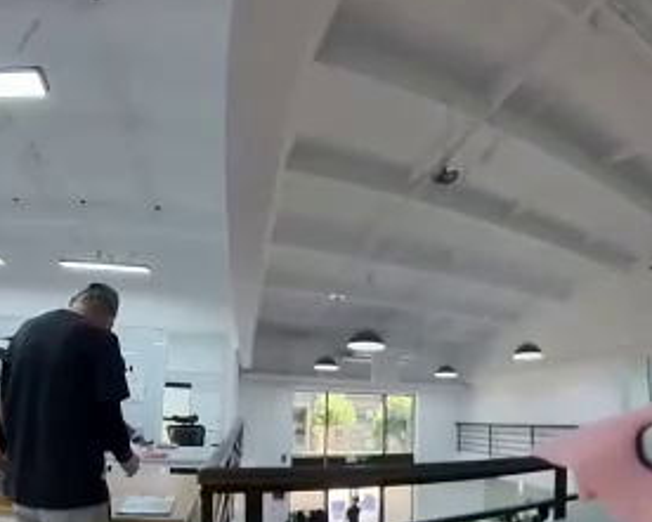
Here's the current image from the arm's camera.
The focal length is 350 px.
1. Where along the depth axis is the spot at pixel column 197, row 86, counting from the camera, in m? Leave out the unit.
3.36
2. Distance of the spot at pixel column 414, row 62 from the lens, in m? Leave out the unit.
2.91
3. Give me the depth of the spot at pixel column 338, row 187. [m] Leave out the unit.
4.75
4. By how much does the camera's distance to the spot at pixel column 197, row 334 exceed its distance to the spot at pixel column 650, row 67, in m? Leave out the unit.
4.02
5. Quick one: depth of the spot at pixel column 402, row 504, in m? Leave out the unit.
6.89
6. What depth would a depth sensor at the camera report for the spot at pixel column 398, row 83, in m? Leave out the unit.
2.85
